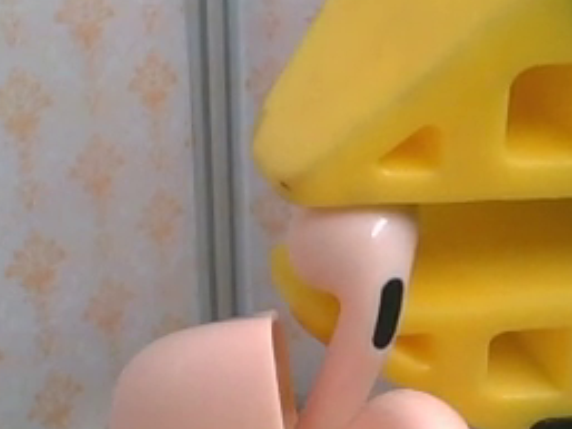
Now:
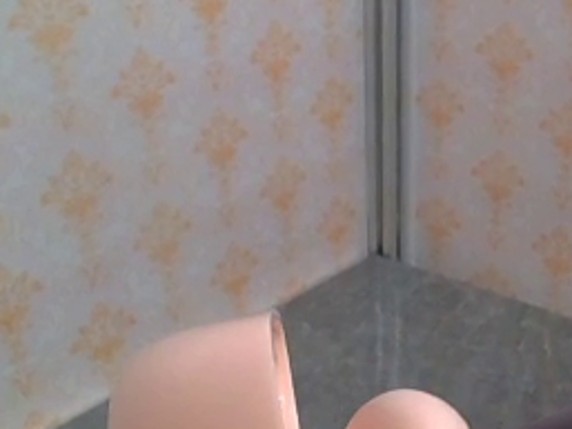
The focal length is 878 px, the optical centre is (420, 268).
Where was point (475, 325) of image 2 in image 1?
out of view
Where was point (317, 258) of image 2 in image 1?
hidden
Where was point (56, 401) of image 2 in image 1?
out of view
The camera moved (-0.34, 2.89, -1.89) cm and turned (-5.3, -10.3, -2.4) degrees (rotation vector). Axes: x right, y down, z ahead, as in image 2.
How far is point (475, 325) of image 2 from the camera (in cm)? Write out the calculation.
Same point in image 1: out of view, so can't triangulate
Depth ≈ 79.1 cm
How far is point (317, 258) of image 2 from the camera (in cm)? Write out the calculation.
Same point in image 1: hidden, so can't triangulate
Depth ≈ 89.4 cm
